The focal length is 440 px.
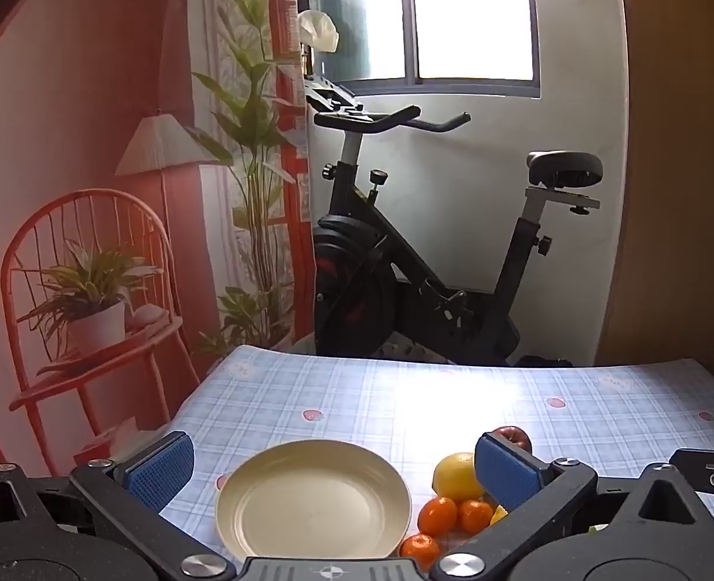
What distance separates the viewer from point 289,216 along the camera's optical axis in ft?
4.087

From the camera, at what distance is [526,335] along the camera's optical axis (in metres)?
1.472

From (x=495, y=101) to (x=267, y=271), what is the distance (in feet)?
2.964

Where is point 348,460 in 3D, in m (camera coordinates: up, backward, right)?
(-0.188, -0.463, -0.008)

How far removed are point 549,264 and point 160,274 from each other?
3.855 ft

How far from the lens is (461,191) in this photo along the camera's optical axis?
1457mm

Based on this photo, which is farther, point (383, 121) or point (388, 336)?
point (388, 336)

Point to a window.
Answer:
(458, 11)

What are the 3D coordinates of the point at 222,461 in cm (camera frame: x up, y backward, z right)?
(-20.4, -48.3, -16.2)

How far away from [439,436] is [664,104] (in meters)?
0.678

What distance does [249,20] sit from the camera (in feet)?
3.200

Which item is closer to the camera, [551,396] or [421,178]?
[551,396]

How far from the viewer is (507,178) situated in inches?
53.64

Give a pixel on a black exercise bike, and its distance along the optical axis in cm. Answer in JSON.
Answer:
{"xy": [420, 267], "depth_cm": 129.3}

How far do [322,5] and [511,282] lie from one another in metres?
1.414

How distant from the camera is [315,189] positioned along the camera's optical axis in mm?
1507

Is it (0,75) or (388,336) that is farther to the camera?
(388,336)

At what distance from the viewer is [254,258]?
1.163 m

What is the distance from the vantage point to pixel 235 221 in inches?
42.83
